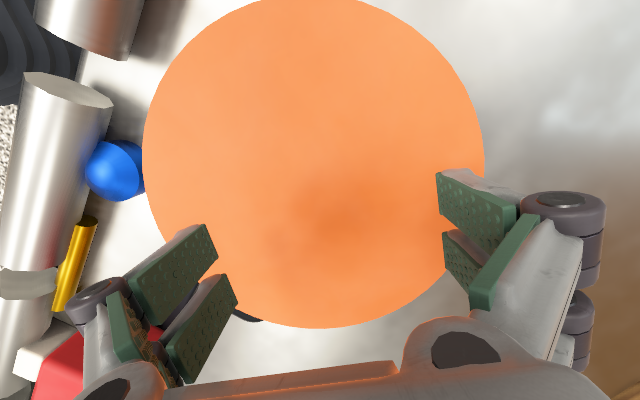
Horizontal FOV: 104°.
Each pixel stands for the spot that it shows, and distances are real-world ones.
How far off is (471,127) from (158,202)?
8.65 inches

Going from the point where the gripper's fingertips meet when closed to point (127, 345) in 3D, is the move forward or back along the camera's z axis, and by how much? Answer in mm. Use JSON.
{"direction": "back", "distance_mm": 73}

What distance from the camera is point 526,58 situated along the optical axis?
248mm

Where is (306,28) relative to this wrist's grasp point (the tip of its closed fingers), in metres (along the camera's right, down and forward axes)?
(-0.011, -0.121, 0.017)

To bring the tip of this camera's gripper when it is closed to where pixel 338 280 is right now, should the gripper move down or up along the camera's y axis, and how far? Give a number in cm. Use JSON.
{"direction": "down", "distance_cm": 4.0}

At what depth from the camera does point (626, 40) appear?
238 mm

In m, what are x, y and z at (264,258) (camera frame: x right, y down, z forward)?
(-0.043, 0.045, 0.194)

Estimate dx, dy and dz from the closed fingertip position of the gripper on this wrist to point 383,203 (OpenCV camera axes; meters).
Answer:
(0.041, -0.020, 0.047)

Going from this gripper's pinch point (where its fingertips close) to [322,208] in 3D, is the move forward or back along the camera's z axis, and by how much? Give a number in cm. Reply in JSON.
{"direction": "forward", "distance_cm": 5.1}

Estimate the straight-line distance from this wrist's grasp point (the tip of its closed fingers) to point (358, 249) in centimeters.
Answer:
6.6

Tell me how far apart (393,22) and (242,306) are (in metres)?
0.23

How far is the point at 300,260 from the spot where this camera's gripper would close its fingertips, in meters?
0.07

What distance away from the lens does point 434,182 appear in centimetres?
16.7

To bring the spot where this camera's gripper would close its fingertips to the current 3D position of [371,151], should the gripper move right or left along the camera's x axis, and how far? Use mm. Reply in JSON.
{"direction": "right", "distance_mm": 31}

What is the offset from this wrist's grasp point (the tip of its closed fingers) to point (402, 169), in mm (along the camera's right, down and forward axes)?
(52, -43, 39)

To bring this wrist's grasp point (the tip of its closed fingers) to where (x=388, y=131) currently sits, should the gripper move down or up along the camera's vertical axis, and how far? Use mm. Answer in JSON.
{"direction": "up", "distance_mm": 66}

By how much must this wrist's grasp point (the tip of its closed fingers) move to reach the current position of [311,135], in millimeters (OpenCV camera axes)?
(-8, -65, 35)

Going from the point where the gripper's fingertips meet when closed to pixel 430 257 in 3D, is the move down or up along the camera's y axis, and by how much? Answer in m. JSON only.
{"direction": "down", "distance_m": 0.020}

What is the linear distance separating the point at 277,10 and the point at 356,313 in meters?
0.22

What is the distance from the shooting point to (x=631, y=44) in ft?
0.78
